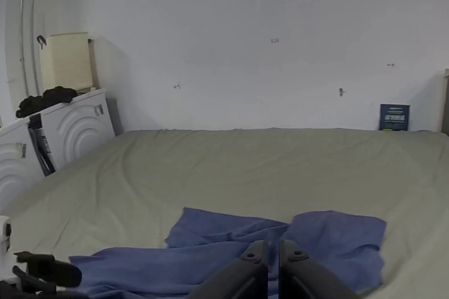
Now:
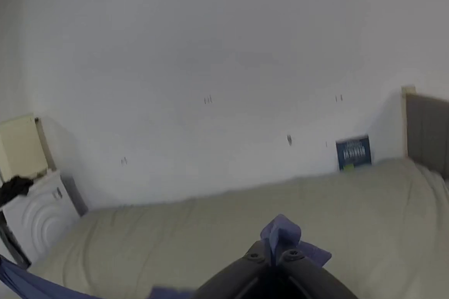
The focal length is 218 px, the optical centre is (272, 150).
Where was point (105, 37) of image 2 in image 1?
out of view
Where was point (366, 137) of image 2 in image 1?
[407, 107]
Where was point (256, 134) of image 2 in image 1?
[311, 80]
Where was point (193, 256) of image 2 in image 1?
[243, 165]
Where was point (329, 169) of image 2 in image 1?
[370, 127]
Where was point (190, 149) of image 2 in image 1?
[246, 83]
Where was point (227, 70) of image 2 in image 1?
[296, 19]
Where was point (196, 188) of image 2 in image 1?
[242, 121]
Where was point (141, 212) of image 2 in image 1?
[185, 134]
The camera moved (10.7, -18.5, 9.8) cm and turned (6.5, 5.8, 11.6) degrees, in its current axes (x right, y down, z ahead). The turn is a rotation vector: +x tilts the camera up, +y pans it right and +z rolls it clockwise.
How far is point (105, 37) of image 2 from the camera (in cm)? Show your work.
Match in image 1: out of view, so can't triangulate
Depth ≈ 88.8 cm
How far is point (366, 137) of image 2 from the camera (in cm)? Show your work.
Match in image 1: (407, 107)
Lens distortion: too large to triangulate
Depth ≈ 106.9 cm
